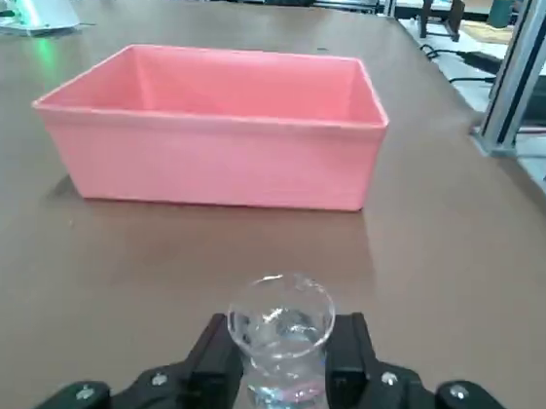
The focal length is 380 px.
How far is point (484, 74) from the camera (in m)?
0.914
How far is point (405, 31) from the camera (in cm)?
130.2
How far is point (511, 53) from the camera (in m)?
0.505
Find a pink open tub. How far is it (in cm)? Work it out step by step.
Position in the image: (213, 160)
Opposite edges: (42, 117), (383, 135)
Span in pixels = √((383 - 42)² + (135 - 117)²) = 341 px
Real span ≈ 30.4 cm
Distance from the camera = focal length · real span / span in pixels = 380 · 30.4 / 341 = 33.9 cm
